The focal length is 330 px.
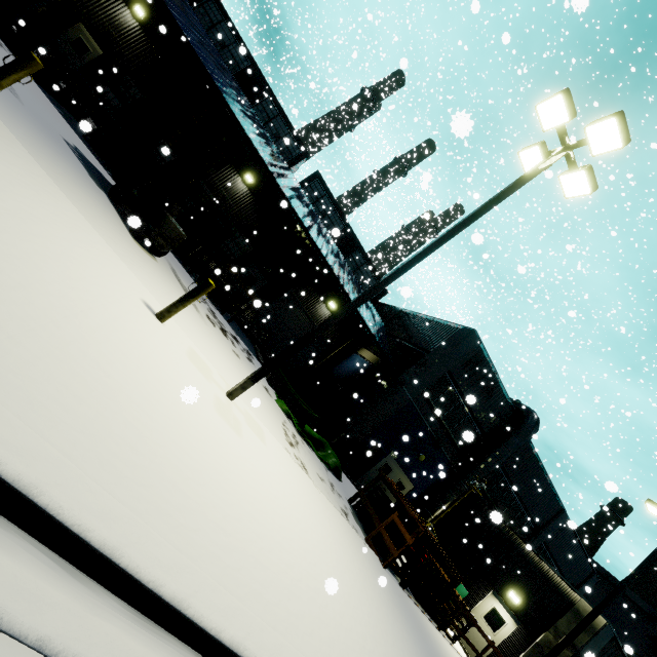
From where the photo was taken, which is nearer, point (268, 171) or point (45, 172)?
point (45, 172)

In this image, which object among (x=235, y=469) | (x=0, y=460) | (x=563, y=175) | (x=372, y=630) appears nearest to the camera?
(x=0, y=460)

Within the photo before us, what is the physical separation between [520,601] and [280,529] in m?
15.6

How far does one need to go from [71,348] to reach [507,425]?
22286mm

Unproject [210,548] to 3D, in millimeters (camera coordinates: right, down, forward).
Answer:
(-1071, 2006, 2992)

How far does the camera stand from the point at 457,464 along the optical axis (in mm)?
19500

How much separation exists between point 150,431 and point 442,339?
17822 mm

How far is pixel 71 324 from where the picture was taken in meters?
3.36

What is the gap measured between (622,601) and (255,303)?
57.5 m

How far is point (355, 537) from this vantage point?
8.81m

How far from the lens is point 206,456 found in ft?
13.6

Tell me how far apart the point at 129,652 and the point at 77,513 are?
89cm

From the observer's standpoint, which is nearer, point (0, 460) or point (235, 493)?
point (0, 460)

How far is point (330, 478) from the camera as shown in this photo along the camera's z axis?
12.2 m

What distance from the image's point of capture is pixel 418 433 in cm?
1825

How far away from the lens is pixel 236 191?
785 inches

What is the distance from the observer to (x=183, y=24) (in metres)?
13.5

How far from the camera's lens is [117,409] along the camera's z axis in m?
3.12

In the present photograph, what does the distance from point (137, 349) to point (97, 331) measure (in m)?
0.67

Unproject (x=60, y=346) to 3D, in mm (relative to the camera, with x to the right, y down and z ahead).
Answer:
(-2432, 163, 2977)

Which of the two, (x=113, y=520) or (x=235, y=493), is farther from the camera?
(x=235, y=493)

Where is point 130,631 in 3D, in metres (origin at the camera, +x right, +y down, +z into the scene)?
(-1.24, 1.91, 2.07)

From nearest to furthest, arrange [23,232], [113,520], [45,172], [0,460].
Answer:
1. [0,460]
2. [113,520]
3. [23,232]
4. [45,172]
